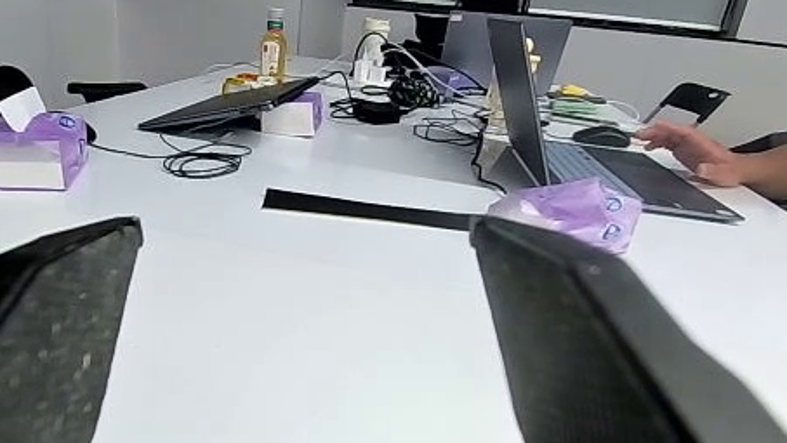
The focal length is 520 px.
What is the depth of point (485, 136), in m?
1.022
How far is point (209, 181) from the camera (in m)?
0.663
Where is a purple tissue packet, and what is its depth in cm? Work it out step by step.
Location: (584, 209)
Edges: (523, 191), (634, 225)
Apparent size = √((634 - 523)² + (225 - 191)²) = 116 px
True size ≈ 12.1 cm
Distance = focal length × true size / apparent size = 520 × 12.1 / 116 = 54.2 cm
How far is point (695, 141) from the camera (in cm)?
86.3
